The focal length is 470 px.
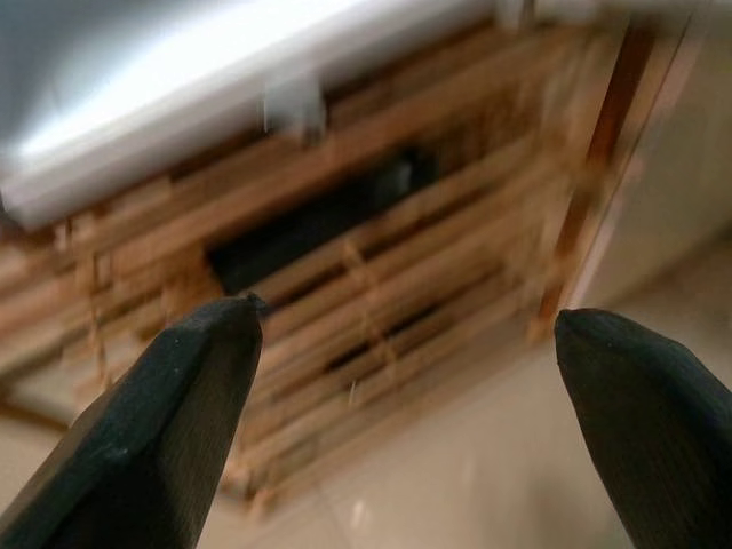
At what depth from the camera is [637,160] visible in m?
0.476

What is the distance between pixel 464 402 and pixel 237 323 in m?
0.795

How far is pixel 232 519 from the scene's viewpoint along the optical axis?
761 millimetres

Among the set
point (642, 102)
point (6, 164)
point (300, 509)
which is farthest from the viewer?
point (300, 509)

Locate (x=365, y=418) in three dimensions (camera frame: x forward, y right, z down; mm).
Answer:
(826, -8, 256)

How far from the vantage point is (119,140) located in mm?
273

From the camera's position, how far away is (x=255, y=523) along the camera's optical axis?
758 millimetres

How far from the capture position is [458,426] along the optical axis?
0.810 m

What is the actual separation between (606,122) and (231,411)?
0.492 metres

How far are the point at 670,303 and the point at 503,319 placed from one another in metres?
0.306

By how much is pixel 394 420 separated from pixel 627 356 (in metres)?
0.796

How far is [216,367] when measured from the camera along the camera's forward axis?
74 millimetres

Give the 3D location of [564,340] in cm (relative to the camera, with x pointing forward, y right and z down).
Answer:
(9.6, 4.0, 1.4)

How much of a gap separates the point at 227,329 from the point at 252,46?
26.4 centimetres

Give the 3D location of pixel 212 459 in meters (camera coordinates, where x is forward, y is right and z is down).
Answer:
(0.076, -0.026, 0.030)

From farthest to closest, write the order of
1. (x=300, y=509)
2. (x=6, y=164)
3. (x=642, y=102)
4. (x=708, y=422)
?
(x=300, y=509) → (x=642, y=102) → (x=6, y=164) → (x=708, y=422)

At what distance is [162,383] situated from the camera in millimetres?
64

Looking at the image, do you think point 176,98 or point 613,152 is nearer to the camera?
point 176,98

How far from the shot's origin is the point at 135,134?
0.275 metres

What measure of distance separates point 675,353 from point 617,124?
46.3 cm

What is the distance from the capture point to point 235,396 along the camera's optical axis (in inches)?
3.37

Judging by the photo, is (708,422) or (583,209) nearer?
(708,422)
